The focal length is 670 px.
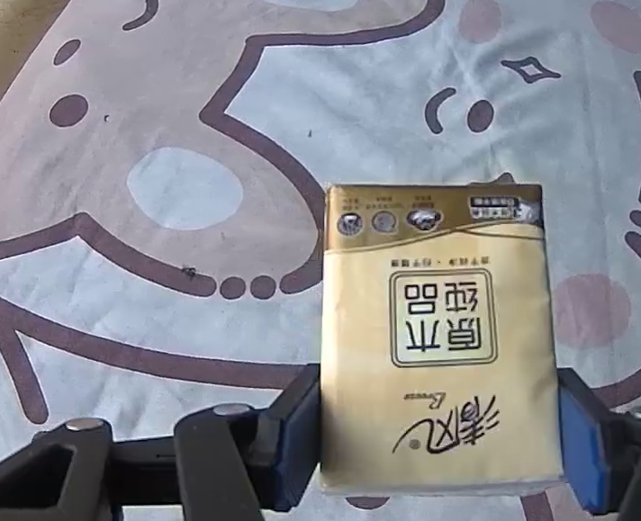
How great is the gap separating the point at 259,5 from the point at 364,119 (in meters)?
0.115

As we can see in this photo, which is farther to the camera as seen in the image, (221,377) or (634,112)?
(634,112)

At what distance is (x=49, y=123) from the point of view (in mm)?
363

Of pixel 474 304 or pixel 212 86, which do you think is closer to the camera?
pixel 474 304

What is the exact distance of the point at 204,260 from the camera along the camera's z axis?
1.058 feet

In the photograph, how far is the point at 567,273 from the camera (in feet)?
1.056

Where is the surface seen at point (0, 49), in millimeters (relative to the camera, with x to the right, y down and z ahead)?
(-256, -157, 466)

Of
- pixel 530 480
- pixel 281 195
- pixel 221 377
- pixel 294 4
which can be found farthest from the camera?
pixel 294 4

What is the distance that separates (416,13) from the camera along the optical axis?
1.353ft

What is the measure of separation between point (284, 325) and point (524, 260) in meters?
0.178

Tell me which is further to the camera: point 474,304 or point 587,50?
point 587,50

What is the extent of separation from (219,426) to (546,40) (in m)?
0.386

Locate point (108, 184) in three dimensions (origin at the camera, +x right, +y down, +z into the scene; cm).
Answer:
(-11.4, -3.9, 34.4)

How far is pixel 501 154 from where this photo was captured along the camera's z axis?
1.171 feet

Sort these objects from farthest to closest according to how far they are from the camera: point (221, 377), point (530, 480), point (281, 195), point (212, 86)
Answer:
1. point (212, 86)
2. point (281, 195)
3. point (221, 377)
4. point (530, 480)

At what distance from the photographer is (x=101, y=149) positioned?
354 millimetres

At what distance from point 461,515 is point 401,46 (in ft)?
0.897

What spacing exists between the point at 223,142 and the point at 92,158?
0.074 meters

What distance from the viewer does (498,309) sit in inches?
5.45

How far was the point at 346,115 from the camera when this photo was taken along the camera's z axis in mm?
367

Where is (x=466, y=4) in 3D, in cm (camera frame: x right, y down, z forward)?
(9.4, -17.1, 41.7)

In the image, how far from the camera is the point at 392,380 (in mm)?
135

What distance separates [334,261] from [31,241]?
23.9 cm
